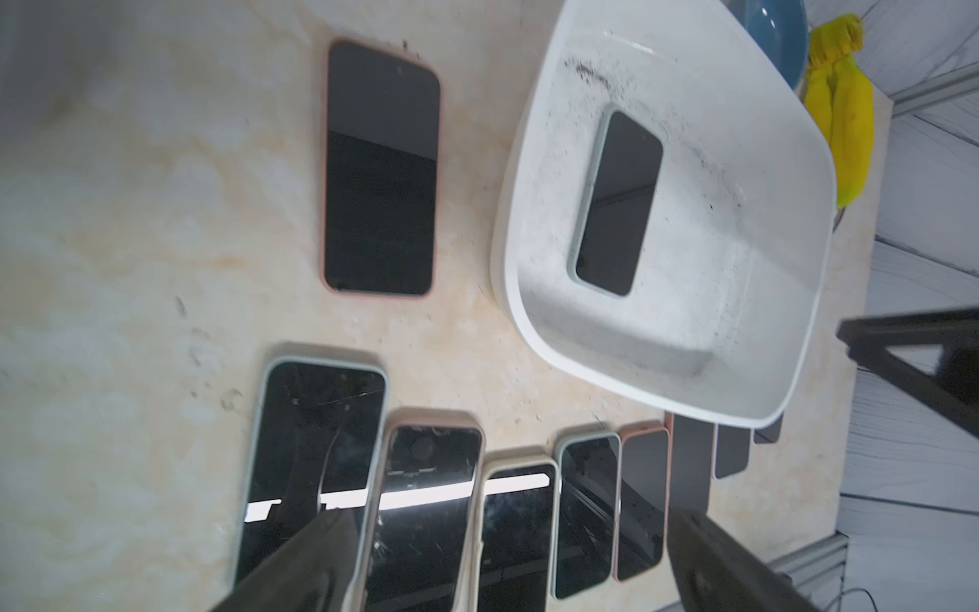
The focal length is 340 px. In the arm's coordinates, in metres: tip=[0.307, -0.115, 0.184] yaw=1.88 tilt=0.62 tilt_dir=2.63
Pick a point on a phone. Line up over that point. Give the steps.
Phone: pixel (382, 92)
Where the gripper would land: (391, 384)
Offset right in the image ~ -0.002 m
Offset up in the image ~ 0.184 m
Image right, in the arm's axes = (cos(yaw), sin(yaw)) = (cos(1.88), sin(1.88)) = (-0.304, 0.953)
Image up, in the arm's axes = (-sin(yaw), cos(yaw)) = (-0.953, -0.304)
Move = offset right * image right + offset up * image up = -0.002 * (-0.304, 0.953) + 0.184 * (-0.953, -0.304) = (-0.175, -0.058) m
New position = tip + move = (0.307, -0.115) + (-0.175, -0.058) = (0.132, -0.173) m
Length of the move = sqrt((-0.175)**2 + (-0.058)**2) = 0.184 m
Lined up already (within 0.02 m)? 0.184 >= 0.02, so no
